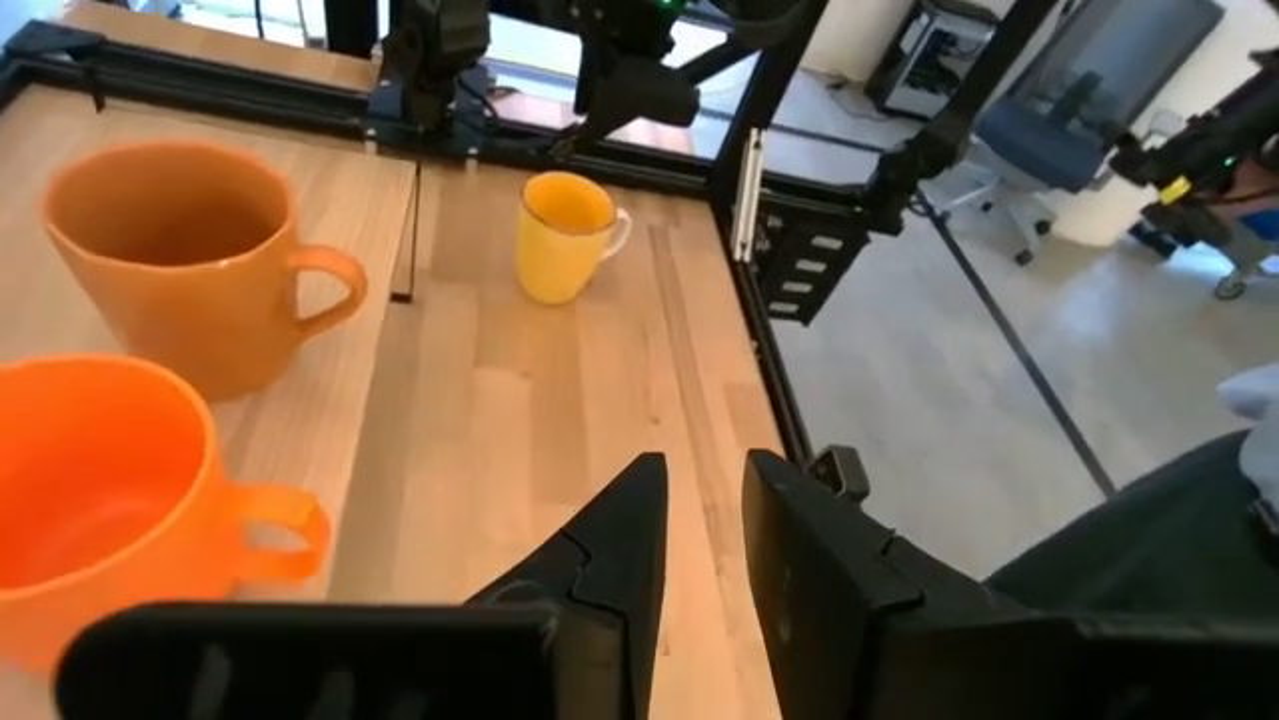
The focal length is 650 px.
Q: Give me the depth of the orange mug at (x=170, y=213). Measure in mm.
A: 306 mm
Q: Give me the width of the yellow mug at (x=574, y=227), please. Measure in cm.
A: 11.6 cm
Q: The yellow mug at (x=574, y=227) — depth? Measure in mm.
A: 635 mm
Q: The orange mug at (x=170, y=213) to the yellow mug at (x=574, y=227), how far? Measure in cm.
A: 37.1 cm
